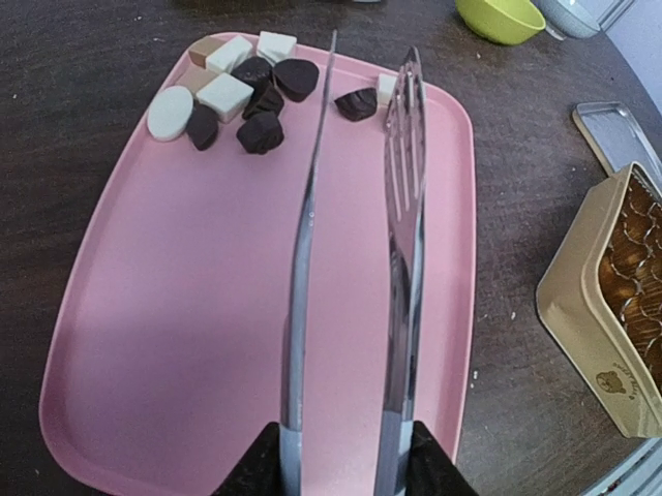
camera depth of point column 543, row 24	28 cm
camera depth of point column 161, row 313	16 cm
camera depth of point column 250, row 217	19 cm
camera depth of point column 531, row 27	27 cm
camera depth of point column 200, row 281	17 cm
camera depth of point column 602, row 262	20 cm
